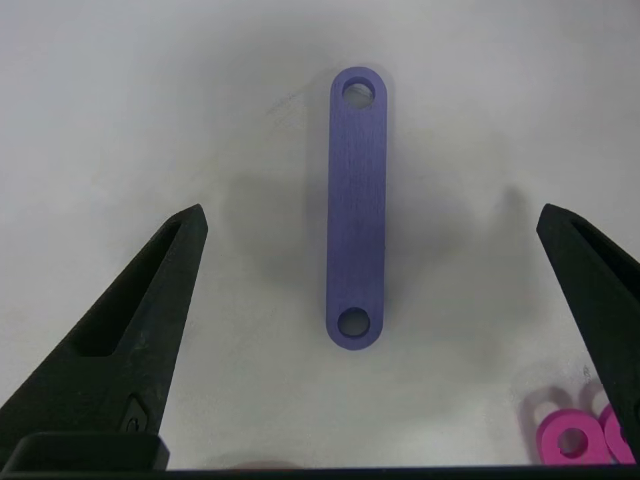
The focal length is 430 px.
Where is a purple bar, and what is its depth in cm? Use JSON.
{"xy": [357, 207], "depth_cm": 13.3}
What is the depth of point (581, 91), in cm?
14.3
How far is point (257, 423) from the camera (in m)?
0.137
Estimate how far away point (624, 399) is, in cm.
8.5
